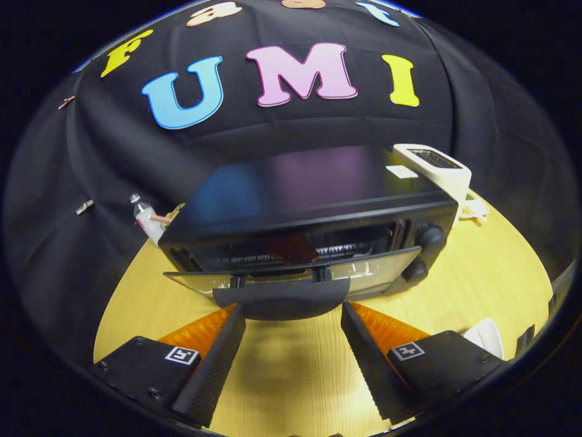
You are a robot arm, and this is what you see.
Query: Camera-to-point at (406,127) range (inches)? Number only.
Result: 25.1
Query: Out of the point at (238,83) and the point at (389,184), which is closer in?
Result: point at (389,184)
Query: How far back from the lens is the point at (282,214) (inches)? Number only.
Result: 7.1
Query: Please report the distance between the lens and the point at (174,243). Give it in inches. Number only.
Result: 7.3
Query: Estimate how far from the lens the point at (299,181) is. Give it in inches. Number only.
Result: 9.2
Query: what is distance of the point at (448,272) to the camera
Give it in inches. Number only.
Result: 10.5
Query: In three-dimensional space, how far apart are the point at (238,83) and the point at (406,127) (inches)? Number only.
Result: 26.4
